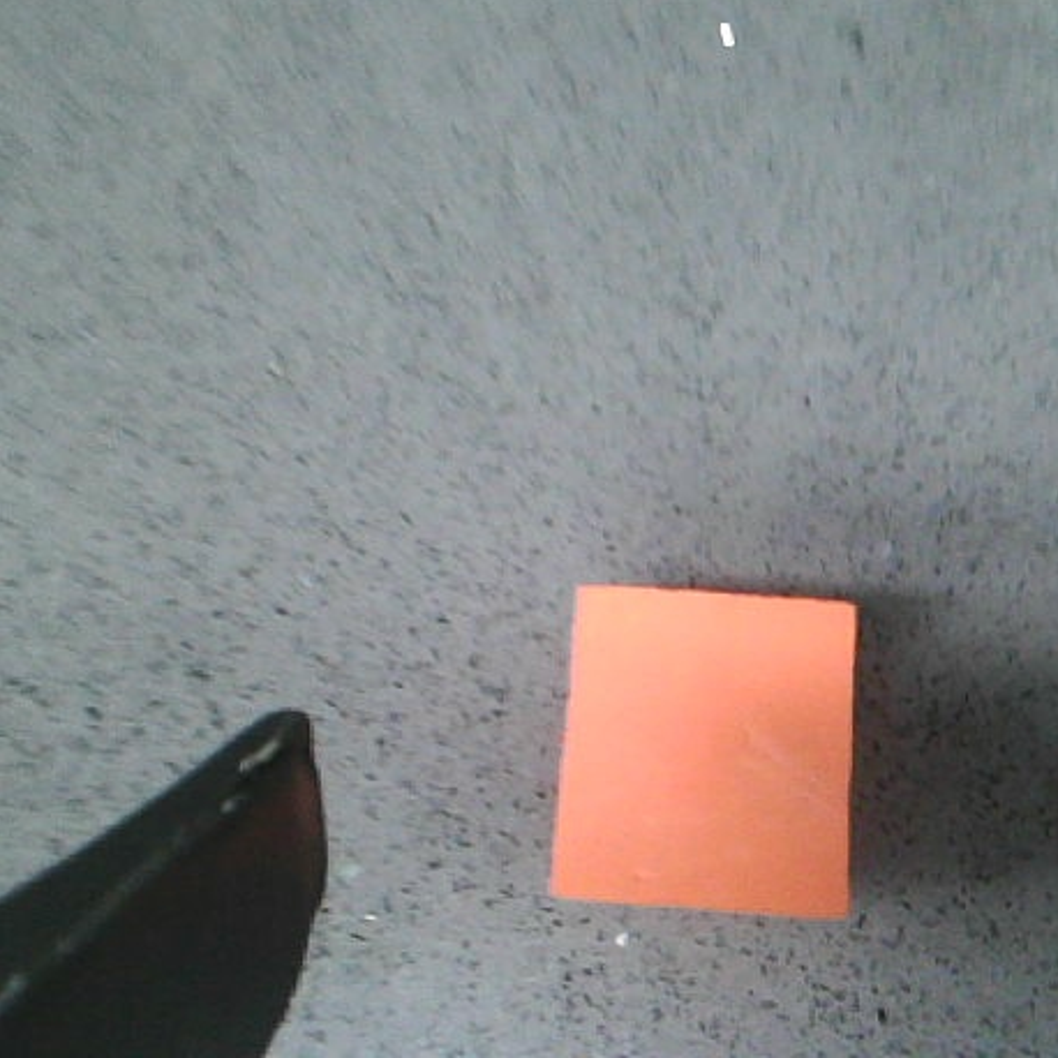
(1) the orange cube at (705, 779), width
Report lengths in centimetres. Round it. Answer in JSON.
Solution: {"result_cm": 6}
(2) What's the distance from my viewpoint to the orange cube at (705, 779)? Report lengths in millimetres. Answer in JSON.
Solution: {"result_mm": 229}
